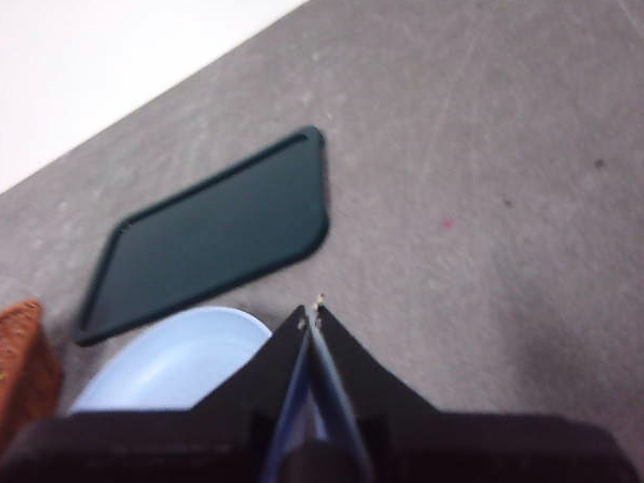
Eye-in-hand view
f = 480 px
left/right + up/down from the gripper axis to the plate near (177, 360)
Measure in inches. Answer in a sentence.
In the gripper's own frame, pointing the fingers straight at the plate near (177, 360) calls for a shift of 3.9 inches to the left and 5.9 inches down.
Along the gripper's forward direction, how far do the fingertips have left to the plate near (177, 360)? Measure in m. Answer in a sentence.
Depth-wise, along the approach, the plate near (177, 360) lies in front of the fingers by 0.193 metres.
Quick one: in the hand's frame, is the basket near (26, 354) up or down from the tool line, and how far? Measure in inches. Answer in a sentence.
The up/down offset of the basket near (26, 354) from the tool axis, in the gripper's own frame, is 6.0 inches down.
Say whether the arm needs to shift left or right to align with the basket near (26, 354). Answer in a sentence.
From the hand's current position, the basket near (26, 354) is to the left.
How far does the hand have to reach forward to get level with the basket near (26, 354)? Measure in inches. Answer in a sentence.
The gripper's remaining advance to be level with the basket near (26, 354) is 8.0 inches.
